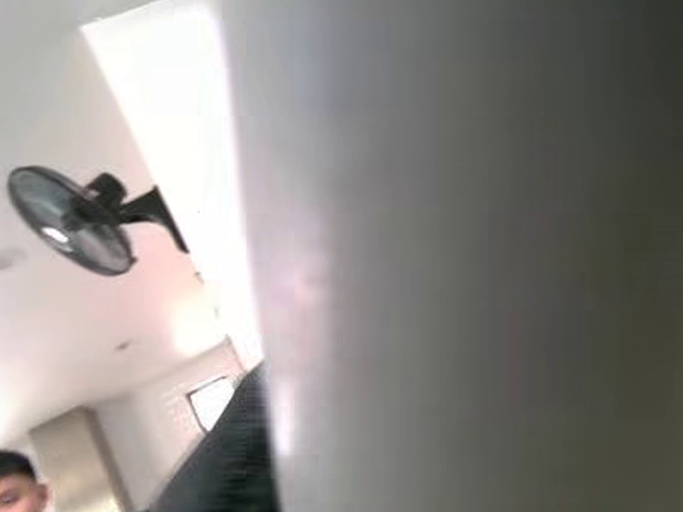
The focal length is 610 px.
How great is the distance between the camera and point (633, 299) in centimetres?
5.2

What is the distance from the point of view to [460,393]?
59 millimetres

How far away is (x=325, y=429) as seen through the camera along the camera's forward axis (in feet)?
0.219

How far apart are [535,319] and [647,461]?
0.068ft

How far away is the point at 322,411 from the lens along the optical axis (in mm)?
66

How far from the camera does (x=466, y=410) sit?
6.0 cm

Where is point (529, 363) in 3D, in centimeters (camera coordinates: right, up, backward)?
(1.8, -1.0, -5.6)

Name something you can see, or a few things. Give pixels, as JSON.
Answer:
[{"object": "wall-mounted fan", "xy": [82, 218]}]

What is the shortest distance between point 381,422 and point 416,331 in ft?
0.037

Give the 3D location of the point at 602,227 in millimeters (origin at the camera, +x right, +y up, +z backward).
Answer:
(22, 2, -50)

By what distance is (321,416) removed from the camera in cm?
6.7

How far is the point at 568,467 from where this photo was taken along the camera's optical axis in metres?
0.060

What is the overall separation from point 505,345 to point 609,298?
0.010 meters

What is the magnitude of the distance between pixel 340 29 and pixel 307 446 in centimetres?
4.4

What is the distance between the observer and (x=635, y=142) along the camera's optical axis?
48 millimetres
